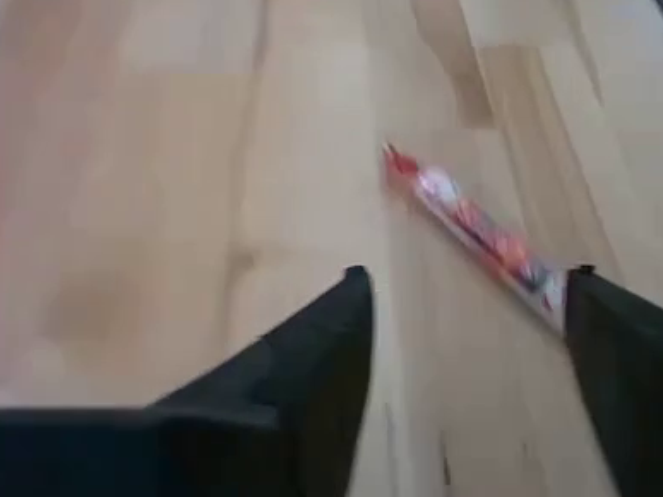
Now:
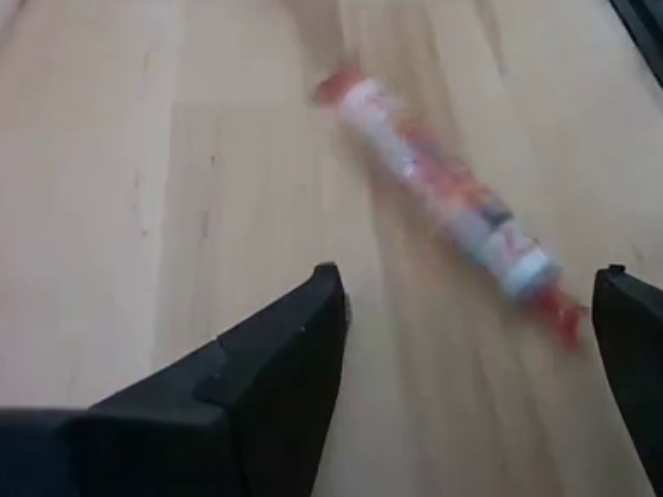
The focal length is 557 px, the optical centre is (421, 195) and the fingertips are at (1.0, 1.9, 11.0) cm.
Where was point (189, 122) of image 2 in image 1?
[385, 140]
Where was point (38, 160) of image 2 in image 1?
[296, 163]
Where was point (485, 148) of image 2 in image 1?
[592, 161]
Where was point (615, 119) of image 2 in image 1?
out of view
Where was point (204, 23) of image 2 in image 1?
[381, 66]
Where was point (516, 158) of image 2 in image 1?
[615, 169]
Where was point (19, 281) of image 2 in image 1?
[304, 240]
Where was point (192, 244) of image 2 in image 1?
[404, 218]
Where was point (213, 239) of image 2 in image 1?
[417, 215]
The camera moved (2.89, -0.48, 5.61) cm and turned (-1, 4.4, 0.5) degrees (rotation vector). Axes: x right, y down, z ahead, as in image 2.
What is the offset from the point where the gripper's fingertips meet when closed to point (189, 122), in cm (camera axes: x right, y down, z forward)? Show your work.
Match in image 1: (385, 140)
Lens distortion: small
Without the rotation = (385, 140) rotated by (1, -4.4, -0.5) degrees = (341, 130)
Shift in x = 341 - 189 = 152 px
Pixels from centre = 341 - 421 = -80 px
Depth = (focal length * move right - pixels from centre * move ahead) / shift = (557 * 2.89 - (-80) * 5.61) / 152 = (1609.73 - (-448.8)) / 152 = 2058.53 / 152 = 13.5 cm
Right of the camera = (x - centre x) * depth / focal length = (189 - 421) * 13.5 / 557 = -5.6 cm
Down from the camera = (y - centre y) * depth / focal length = (122 - 195) * 13.5 / 557 = -1.8 cm
From the fingertips = (right, down, depth) - fingertips = (-5.6, -1.8, 13.5) - (1.0, 1.9, 11.0) = (-6.6, -3.7, 2.5) cm
If I closed now, would that point be between the fingertips? no
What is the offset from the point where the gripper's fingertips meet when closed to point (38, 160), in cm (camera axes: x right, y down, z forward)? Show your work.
Match in image 1: (296, 163)
Lens distortion: small
Without the rotation = (296, 163) rotated by (1, -4.4, -0.5) degrees = (250, 154)
Shift in x = 250 - 38 = 212 px
Pixels from centre = 250 - 421 = -171 px
Depth = (focal length * move right - pixels from centre * move ahead) / shift = (557 * 2.89 - (-171) * 5.61) / 212 = (1609.73 - (-959.31)) / 212 = 2569.04 / 212 = 12.1 cm
Right of the camera = (x - centre x) * depth / focal length = (38 - 421) * 12.1 / 557 = -8.3 cm
Down from the camera = (y - centre y) * depth / focal length = (160 - 195) * 12.1 / 557 = -0.8 cm
From the fingertips = (right, down, depth) - fingertips = (-8.3, -0.8, 12.1) - (1.0, 1.9, 11.0) = (-9.3, -2.7, 1.1) cm
If I closed now, would that point be between the fingertips? no
